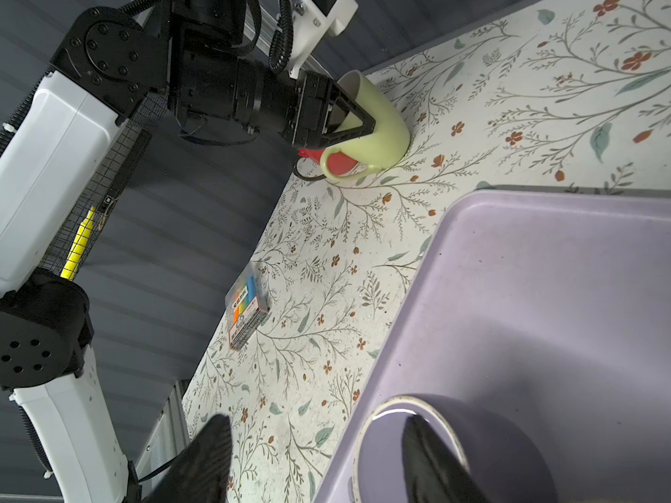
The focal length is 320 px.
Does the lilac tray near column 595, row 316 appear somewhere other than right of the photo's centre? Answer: No
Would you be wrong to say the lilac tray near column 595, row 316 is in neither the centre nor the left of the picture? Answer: No
